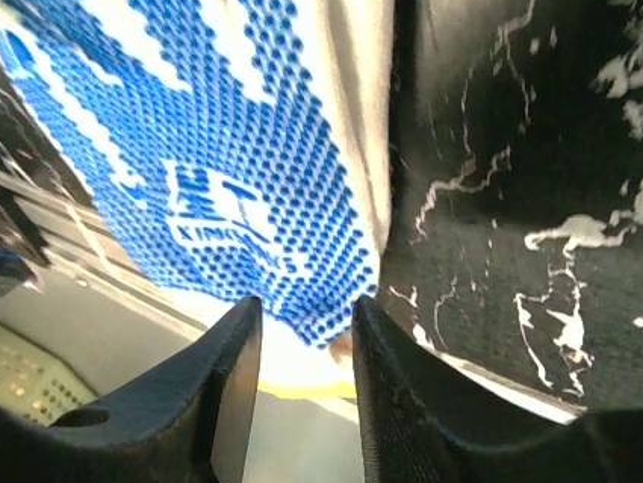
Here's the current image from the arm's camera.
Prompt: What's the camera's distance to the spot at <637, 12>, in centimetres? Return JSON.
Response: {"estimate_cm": 9.2}

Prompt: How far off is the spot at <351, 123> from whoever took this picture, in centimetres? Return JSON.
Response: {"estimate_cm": 13.0}

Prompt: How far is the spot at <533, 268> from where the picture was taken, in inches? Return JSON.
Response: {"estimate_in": 5.9}

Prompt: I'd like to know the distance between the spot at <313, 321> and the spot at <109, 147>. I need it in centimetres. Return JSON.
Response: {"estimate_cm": 8.7}

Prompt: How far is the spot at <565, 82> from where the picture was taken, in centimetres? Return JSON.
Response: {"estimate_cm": 10.7}

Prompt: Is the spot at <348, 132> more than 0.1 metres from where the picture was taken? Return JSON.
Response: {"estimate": true}

